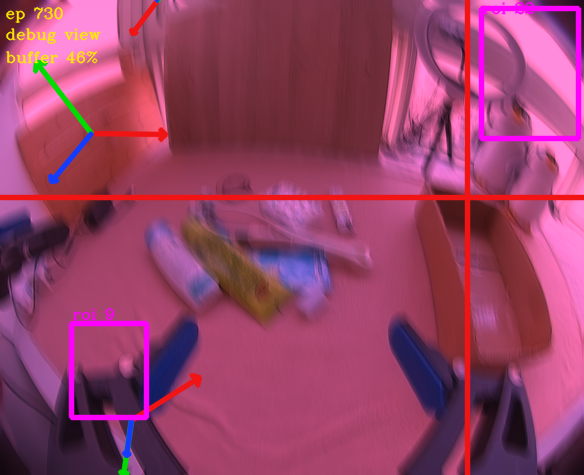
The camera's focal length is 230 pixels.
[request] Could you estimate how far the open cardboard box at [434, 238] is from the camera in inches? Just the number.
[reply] 9.7
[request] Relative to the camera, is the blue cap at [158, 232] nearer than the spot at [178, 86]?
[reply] Yes
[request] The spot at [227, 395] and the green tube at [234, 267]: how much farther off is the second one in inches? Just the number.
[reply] 2.8
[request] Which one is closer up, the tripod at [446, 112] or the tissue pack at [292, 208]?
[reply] tissue pack
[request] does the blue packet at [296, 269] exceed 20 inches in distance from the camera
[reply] No
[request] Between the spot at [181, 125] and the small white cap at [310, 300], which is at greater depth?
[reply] spot at [181, 125]
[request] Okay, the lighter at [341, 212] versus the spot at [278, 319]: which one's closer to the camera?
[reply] spot at [278, 319]
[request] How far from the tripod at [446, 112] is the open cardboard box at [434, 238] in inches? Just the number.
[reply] 14.9
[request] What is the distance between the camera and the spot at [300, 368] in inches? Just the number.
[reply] 7.4
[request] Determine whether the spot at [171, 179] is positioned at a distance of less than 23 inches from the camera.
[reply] Yes
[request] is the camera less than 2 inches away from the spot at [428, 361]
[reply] No
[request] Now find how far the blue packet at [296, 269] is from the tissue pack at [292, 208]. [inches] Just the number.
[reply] 3.3
